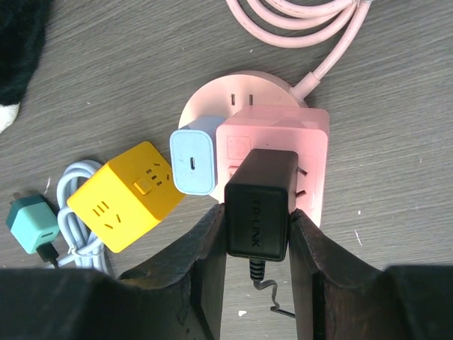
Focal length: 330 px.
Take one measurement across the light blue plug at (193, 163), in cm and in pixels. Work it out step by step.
Physical span ≈ 5.0 cm
Opposite edges: (189, 194), (199, 118)
Span in the image = √((199 - 189)² + (194 - 118)²) = 77 px
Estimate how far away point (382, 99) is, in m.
0.229
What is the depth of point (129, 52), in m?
0.255
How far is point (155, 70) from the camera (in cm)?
25.6
